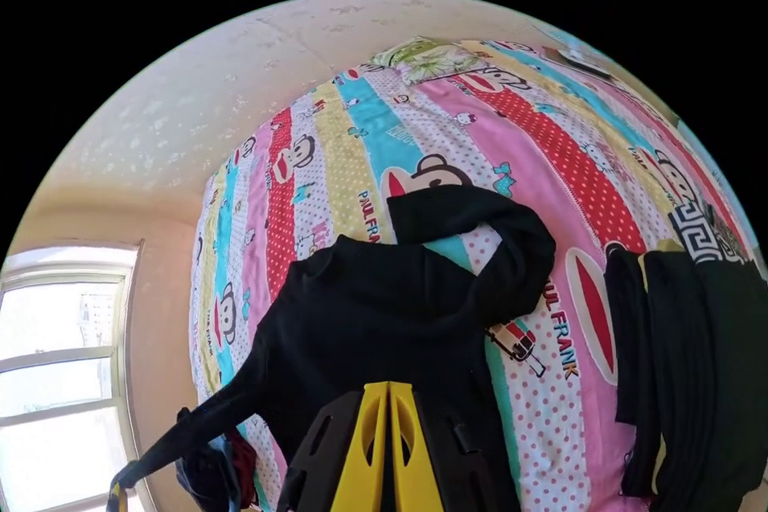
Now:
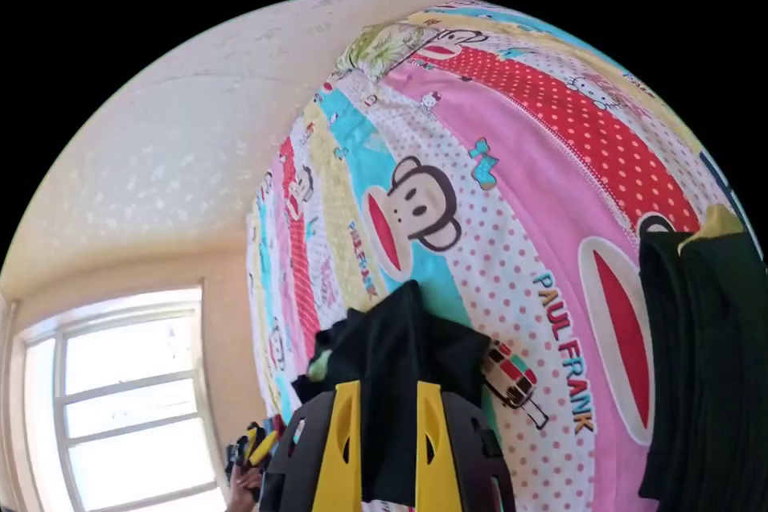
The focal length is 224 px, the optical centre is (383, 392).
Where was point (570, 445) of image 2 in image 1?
[563, 388]
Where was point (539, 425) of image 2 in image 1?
[538, 374]
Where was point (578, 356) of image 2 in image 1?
[565, 322]
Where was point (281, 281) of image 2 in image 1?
[248, 243]
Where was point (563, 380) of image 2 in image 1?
[554, 339]
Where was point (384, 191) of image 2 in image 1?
[408, 173]
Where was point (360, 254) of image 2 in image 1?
[371, 220]
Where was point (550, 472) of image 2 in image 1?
[550, 411]
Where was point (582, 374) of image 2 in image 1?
[568, 335]
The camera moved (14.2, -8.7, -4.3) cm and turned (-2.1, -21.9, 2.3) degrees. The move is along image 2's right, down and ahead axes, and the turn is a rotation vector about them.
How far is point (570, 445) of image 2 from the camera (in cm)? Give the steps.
Same point in image 1: (563, 388)
Lens distortion: too large to triangulate
Depth by eye ≈ 19.8 cm
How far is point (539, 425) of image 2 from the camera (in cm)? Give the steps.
Same point in image 1: (538, 374)
Lens distortion: too large to triangulate
Depth by eye ≈ 22.5 cm
